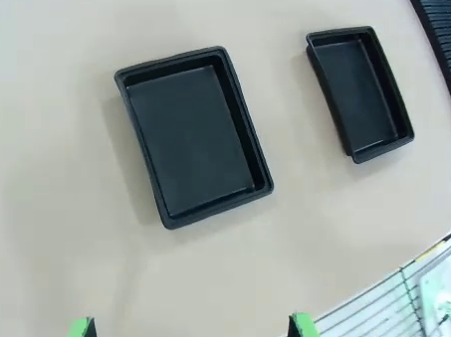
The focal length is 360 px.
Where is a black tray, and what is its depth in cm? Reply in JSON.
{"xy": [186, 108], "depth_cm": 42.2}
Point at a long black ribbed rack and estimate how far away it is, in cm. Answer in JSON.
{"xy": [436, 2], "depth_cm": 49.8}
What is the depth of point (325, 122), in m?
0.47
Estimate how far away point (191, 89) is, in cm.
42.2
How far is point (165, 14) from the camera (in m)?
0.41
